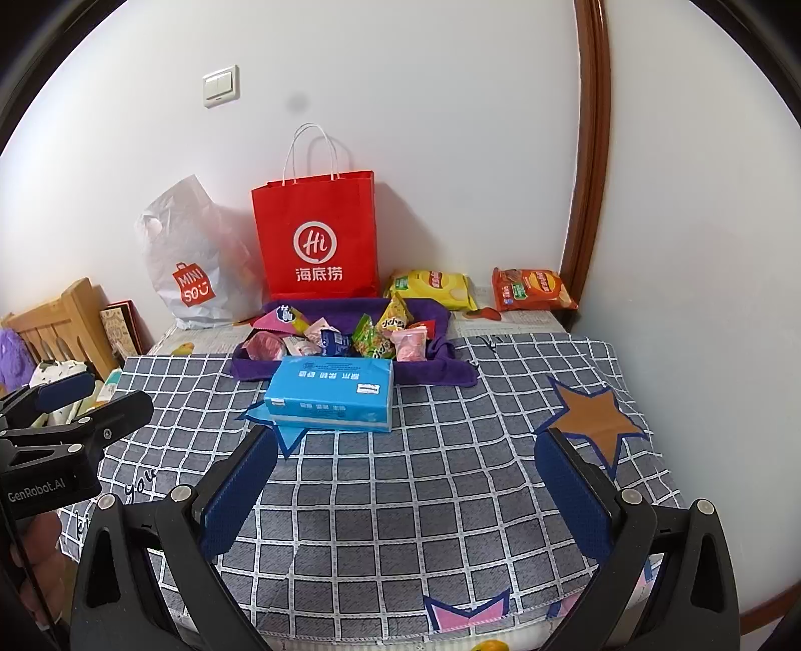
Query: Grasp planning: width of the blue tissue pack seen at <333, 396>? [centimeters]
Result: Approx. 9.6 cm
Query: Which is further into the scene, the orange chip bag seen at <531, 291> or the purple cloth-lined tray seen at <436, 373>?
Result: The orange chip bag
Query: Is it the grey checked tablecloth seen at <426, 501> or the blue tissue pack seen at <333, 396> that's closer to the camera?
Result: The grey checked tablecloth
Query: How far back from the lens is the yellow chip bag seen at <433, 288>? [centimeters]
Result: Approx. 63.0 cm
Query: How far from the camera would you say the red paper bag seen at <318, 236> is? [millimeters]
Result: Approx. 530 mm
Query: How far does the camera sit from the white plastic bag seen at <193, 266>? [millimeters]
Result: Approx. 490 mm
